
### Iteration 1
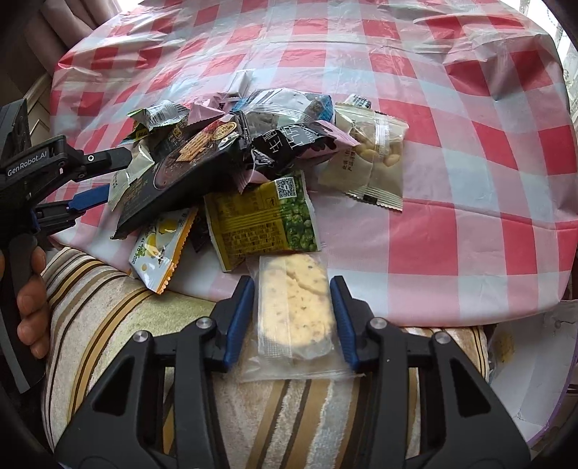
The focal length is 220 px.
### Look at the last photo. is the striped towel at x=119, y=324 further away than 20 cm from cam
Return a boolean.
false


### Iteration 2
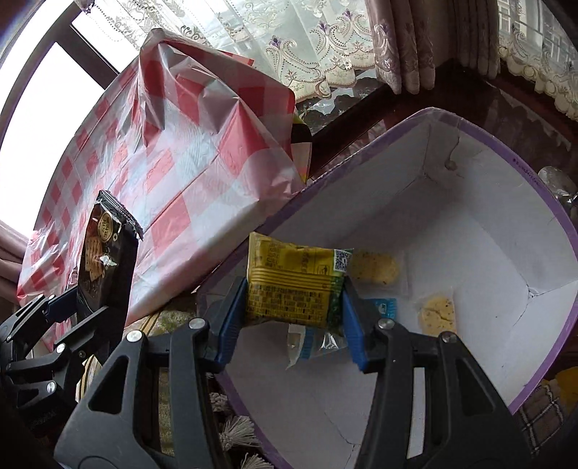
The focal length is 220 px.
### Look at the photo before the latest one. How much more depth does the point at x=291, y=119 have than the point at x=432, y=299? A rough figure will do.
approx. 4 cm

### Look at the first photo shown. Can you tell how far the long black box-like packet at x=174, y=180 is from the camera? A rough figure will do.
approx. 12 cm


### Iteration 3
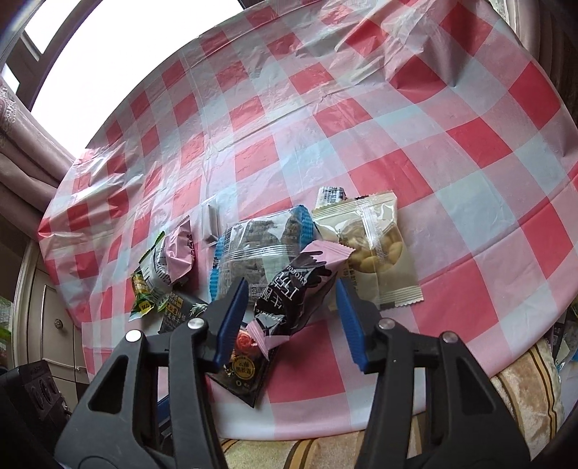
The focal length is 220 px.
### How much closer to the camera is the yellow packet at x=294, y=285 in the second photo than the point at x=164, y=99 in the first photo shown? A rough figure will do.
13 cm

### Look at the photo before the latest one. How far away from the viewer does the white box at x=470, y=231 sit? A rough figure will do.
approx. 21 cm

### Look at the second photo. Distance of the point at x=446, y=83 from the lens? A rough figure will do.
approx. 89 cm

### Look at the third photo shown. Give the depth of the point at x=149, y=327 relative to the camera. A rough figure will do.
approx. 20 cm

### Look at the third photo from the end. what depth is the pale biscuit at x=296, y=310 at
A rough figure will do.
approx. 10 cm

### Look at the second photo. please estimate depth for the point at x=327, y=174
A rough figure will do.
approx. 18 cm

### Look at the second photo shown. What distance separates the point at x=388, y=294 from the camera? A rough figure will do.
approx. 22 cm

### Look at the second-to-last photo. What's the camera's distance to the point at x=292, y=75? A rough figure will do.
approx. 80 cm

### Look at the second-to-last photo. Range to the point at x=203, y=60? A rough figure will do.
approx. 24 cm

